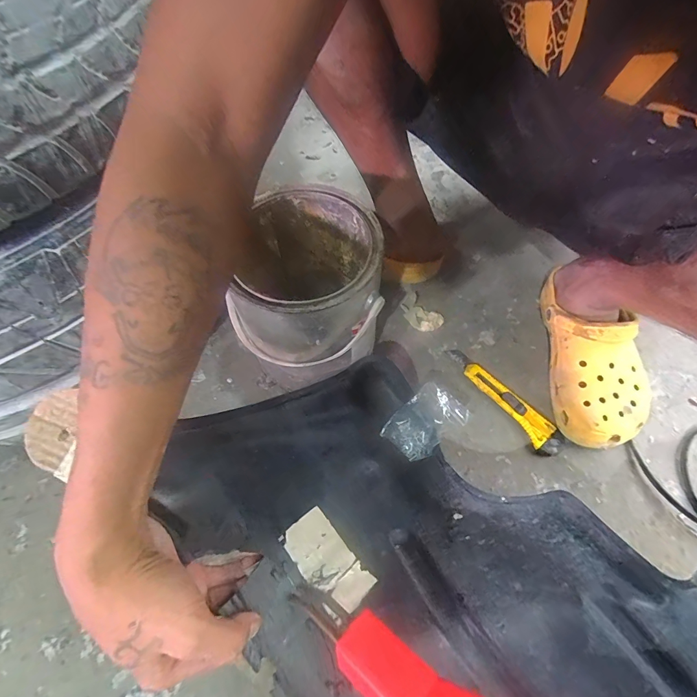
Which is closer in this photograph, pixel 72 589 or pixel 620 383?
pixel 72 589

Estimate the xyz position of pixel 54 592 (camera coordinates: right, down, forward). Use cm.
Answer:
(-30.4, 25.2, 38.3)

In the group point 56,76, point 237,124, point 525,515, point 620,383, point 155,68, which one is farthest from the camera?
point 620,383

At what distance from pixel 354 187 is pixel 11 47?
21.56 inches

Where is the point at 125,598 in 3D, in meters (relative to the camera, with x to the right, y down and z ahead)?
(-0.118, 0.133, 0.198)

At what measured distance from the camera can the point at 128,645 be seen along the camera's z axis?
20.0 centimetres

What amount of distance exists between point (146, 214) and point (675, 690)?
476 mm

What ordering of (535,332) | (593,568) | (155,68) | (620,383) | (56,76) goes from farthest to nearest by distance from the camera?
1. (535,332)
2. (620,383)
3. (593,568)
4. (56,76)
5. (155,68)

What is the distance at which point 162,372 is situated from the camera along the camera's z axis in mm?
205

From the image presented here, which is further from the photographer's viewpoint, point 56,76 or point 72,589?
point 56,76

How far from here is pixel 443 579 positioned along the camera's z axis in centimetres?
31.5

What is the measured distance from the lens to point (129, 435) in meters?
0.203

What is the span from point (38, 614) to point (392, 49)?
64.2cm

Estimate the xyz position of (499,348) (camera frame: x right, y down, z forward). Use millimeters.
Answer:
(215, 0, 531)

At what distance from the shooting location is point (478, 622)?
28.4cm

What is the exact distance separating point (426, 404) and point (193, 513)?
0.873 ft

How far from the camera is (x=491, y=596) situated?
0.965ft

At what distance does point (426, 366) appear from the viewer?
1.688ft

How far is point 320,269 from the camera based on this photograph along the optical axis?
50.5 cm

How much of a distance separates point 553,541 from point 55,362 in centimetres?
48.8

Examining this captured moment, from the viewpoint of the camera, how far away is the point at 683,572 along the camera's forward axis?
1.257ft

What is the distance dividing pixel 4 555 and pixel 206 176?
0.477 meters
